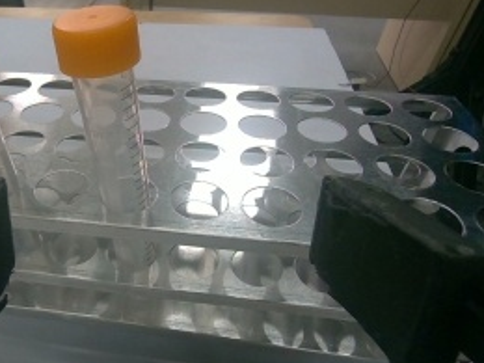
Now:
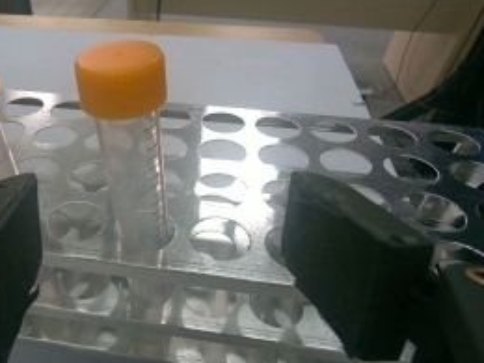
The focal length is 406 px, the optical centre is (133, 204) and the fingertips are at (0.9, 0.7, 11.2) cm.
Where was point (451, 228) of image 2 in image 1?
[421, 187]
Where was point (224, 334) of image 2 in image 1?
[209, 294]
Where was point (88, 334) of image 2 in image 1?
[79, 301]
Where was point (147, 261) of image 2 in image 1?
[131, 221]
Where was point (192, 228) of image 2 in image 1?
[173, 190]
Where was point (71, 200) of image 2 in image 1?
[58, 168]
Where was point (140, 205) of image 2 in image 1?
[122, 167]
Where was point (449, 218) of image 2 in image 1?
[425, 184]
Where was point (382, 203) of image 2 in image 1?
[359, 169]
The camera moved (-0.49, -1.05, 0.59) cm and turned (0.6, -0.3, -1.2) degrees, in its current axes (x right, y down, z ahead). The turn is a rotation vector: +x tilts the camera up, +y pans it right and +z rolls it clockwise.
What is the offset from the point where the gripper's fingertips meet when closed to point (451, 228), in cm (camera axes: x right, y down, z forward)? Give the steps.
Same point in image 1: (421, 187)
Lens distortion: small
Without the rotation = (421, 187) rotated by (-0.6, 0.3, 1.2) degrees = (424, 197)
Disparity in y = 197 - 228 = -31 px
Pixels from centre = 197 - 204 = -7 px
Depth = (focal length * move down - pixels from centre * move ahead) / disparity = (406 * (-1.05) - (-7) * 0.59) / (-31) = (-426.3 - (-4.13)) / (-31) = -422.17 / (-31) = 13.6 cm
Right of the camera = (x - centre x) * depth / focal length = (451 - 133) * 13.6 / 406 = 10.7 cm
Down from the camera = (y - centre y) * depth / focal length = (228 - 204) * 13.6 / 406 = 0.8 cm
From the fingertips = (right, down, depth) - fingertips = (10.7, 0.8, 13.6) - (0.9, 0.7, 11.2) = (9.8, 0.1, 2.4) cm
Between the fingers? no
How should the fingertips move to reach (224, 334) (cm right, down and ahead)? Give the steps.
Same point in image 1: (209, 294)
Lens distortion: small
Without the rotation = (209, 294) rotated by (-0.6, 0.3, 1.2) degrees = (209, 300)
Disparity in y = 300 - 334 = -34 px
Pixels from centre = 300 - 204 = 96 px
Depth = (focal length * move down - pixels from centre * move ahead) / disparity = (406 * (-1.05) - 96 * 0.59) / (-34) = (-426.3 - 56.64) / (-34) = -482.94 / (-34) = 14.2 cm
Right of the camera = (x - centre x) * depth / focal length = (224 - 133) * 14.2 / 406 = 3.2 cm
Down from the camera = (y - centre y) * depth / focal length = (334 - 204) * 14.2 / 406 = 4.5 cm
From the fingertips = (right, down, depth) - fingertips = (3.2, 4.5, 14.2) - (0.9, 0.7, 11.2) = (2.3, 3.8, 3.0) cm
Between the fingers? no
